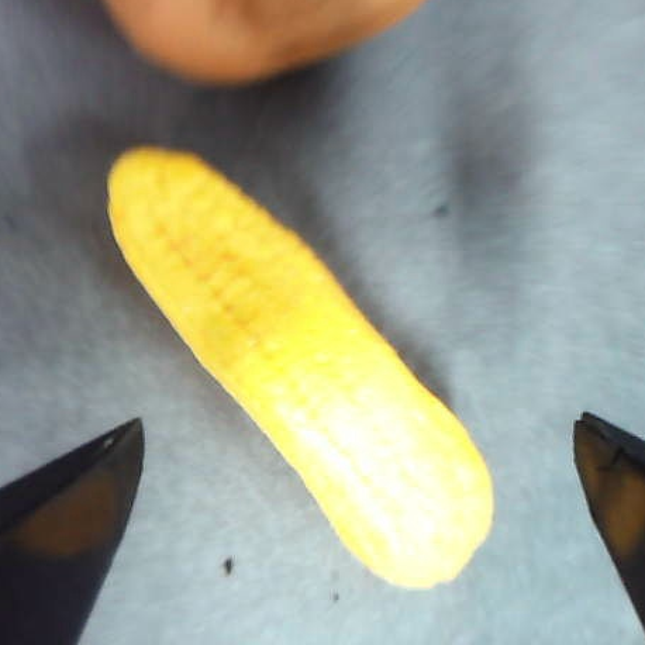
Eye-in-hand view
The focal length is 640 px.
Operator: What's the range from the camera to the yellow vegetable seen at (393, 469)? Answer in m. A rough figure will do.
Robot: Approx. 0.16 meters.
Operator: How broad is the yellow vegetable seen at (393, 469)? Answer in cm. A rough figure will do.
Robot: Approx. 4 centimeters.
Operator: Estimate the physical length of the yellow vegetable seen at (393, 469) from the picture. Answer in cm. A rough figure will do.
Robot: Approx. 14 centimeters.
